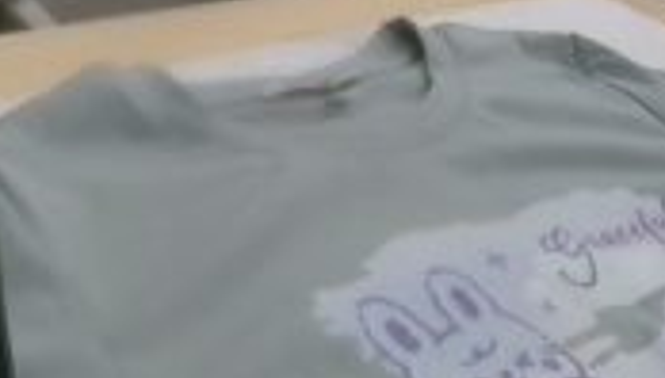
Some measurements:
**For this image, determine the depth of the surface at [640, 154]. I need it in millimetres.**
Around 403 millimetres.

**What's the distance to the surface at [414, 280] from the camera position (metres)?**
Around 0.293 metres.

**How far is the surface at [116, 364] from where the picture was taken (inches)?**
Around 9.2 inches.

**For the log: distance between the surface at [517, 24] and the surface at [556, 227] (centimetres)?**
Around 21.0 centimetres.

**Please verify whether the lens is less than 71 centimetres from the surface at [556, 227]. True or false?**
True.

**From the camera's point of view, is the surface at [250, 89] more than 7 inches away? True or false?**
True.

